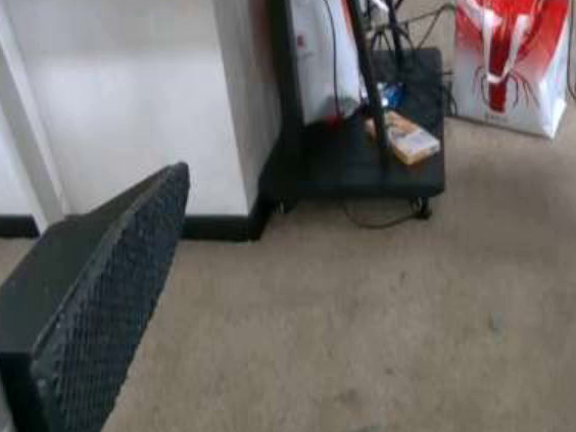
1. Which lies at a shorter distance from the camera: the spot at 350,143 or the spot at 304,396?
the spot at 304,396
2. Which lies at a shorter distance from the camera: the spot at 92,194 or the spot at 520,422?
the spot at 520,422
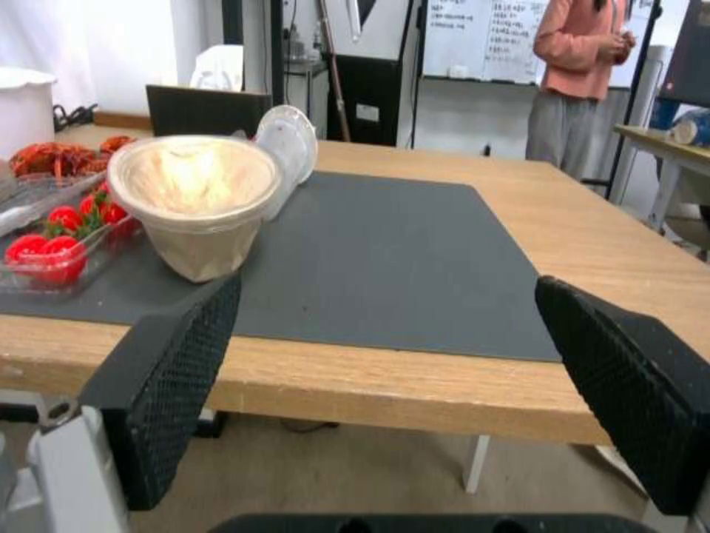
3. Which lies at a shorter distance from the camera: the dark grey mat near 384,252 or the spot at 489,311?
the spot at 489,311
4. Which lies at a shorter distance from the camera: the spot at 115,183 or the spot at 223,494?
the spot at 115,183
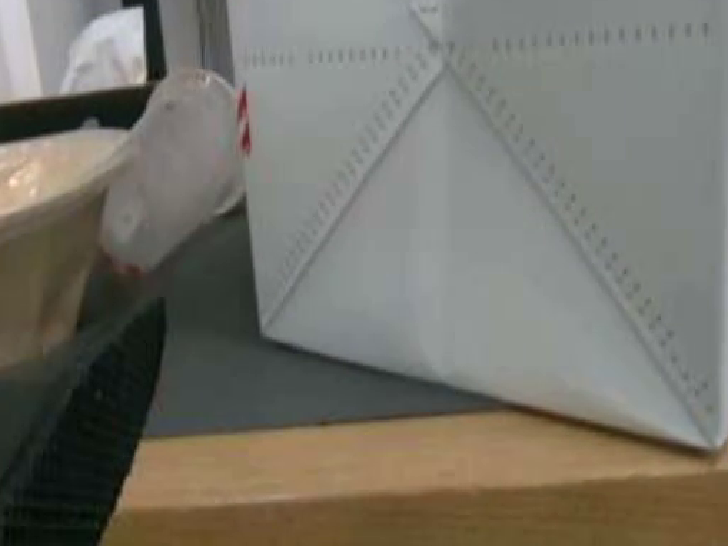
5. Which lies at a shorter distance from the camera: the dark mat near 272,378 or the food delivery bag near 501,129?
the food delivery bag
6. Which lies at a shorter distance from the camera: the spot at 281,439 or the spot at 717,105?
the spot at 717,105
